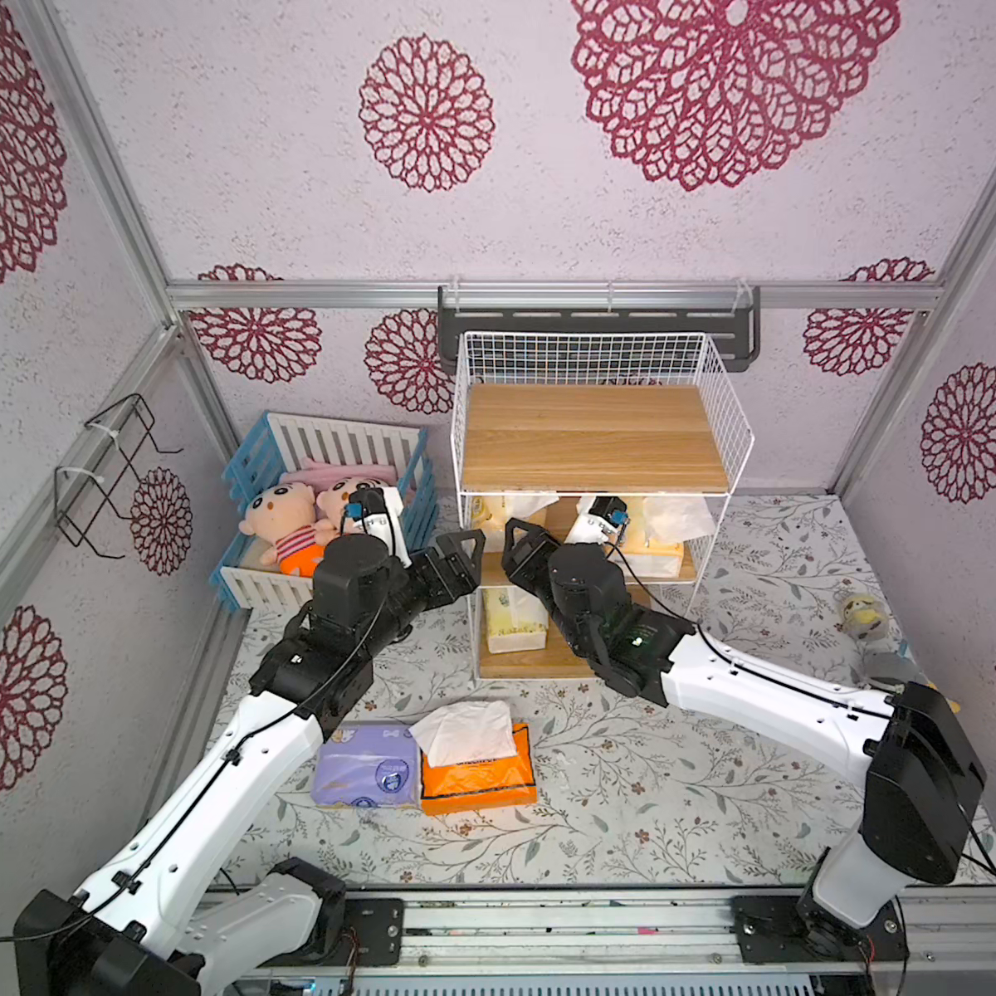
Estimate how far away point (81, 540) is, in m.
0.738
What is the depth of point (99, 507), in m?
0.776
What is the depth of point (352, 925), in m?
0.760
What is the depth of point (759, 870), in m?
0.807
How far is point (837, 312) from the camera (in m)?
1.009
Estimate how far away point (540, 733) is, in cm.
92.8
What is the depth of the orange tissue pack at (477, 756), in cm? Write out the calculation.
Real size ≈ 14.7 cm
Edge pixels: (422, 763), (532, 749)
Size in the image = √((532 − 422)² + (763 − 749)²) = 111 px
Focal length ≈ 620 px
Depth = focal length × real size ÷ size in the image = 620 × 14.7 ÷ 111 = 82.1 cm
